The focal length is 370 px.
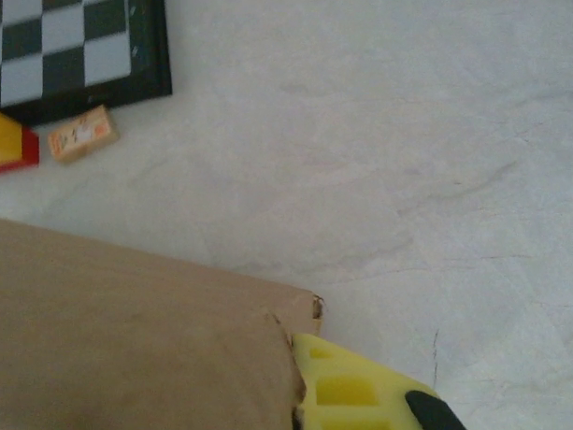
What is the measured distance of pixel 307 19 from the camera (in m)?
0.327

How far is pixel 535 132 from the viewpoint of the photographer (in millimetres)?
278

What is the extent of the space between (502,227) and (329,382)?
0.249 m

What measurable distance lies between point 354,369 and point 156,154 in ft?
0.964

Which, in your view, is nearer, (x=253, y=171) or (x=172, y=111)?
(x=253, y=171)

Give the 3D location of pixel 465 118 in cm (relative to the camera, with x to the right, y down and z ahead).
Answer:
(14.1, -7.6, 28.8)

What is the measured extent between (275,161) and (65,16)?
8.87 inches

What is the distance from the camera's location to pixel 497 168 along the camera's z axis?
0.909 feet

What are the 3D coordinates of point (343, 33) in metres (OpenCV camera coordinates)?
(0.050, -0.158, 0.319)

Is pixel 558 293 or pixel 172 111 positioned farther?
pixel 172 111

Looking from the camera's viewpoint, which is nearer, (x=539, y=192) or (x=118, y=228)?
(x=539, y=192)

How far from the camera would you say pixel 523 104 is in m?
0.284

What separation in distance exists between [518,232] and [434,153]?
8.3cm

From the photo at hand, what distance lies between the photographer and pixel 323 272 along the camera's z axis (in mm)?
281

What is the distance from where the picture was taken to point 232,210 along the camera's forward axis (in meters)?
0.302

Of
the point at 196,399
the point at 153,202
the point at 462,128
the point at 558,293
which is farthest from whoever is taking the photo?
the point at 153,202

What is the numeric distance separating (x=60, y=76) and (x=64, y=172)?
3.31 inches

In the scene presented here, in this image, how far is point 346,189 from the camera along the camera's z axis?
0.291m

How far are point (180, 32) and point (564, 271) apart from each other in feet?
1.225

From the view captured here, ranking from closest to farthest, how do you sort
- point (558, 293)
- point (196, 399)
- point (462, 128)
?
point (196, 399)
point (558, 293)
point (462, 128)

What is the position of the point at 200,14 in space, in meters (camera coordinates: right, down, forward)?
(-0.081, -0.190, 0.345)

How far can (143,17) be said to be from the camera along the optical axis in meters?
0.304

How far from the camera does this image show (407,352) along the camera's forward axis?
0.261 metres
